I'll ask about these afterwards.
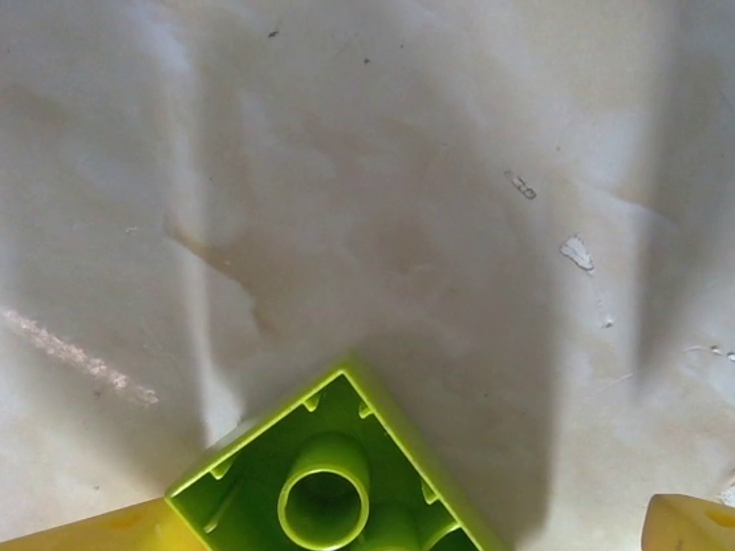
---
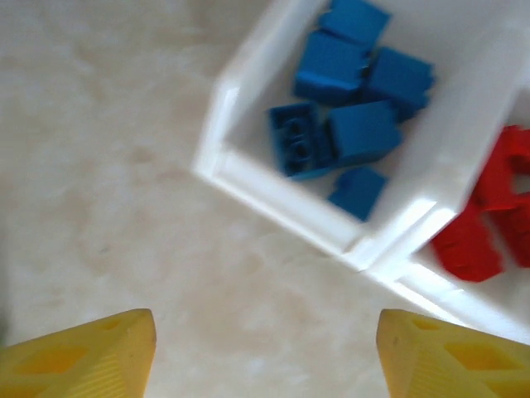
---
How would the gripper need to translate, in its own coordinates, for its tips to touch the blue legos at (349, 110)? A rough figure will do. Right 5cm, up 3cm and forward 14cm
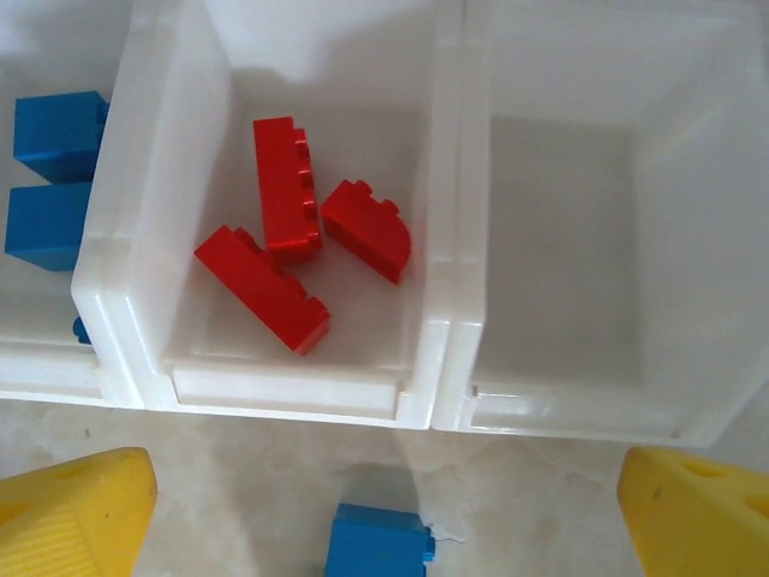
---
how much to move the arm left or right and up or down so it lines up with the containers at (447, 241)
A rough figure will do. Right 2cm and up 2cm
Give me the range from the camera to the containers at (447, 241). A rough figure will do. 17cm
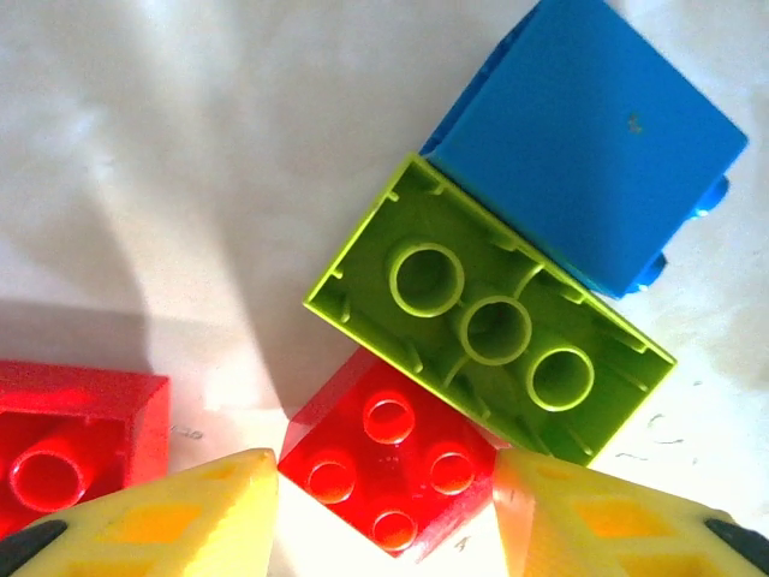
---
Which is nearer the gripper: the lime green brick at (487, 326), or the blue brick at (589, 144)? The lime green brick
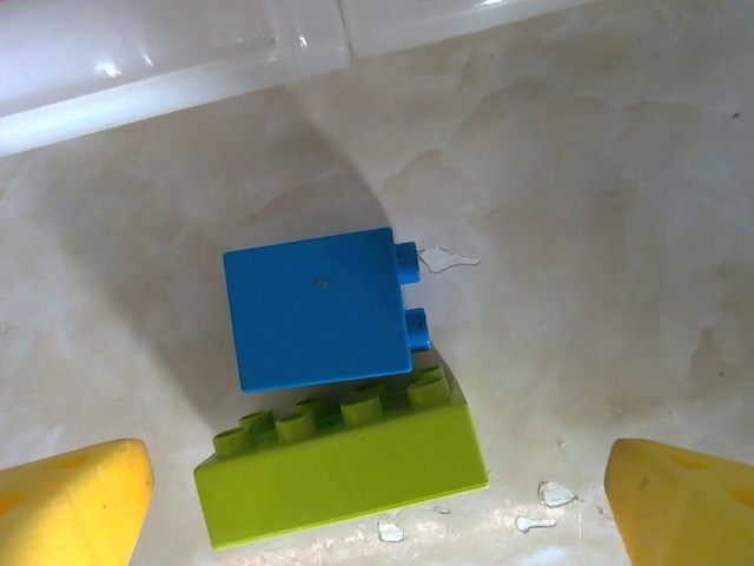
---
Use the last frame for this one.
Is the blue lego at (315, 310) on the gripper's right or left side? Left
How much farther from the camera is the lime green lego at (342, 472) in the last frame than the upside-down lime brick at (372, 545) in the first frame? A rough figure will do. 2cm
